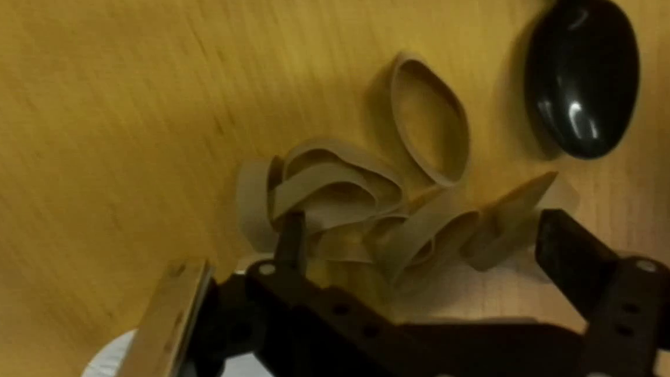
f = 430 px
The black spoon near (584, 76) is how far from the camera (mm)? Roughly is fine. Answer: 140 mm
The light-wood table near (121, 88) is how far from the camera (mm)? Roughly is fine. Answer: 173 mm
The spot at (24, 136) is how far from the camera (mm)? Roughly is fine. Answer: 187 mm
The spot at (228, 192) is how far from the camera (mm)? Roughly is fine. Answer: 192 mm
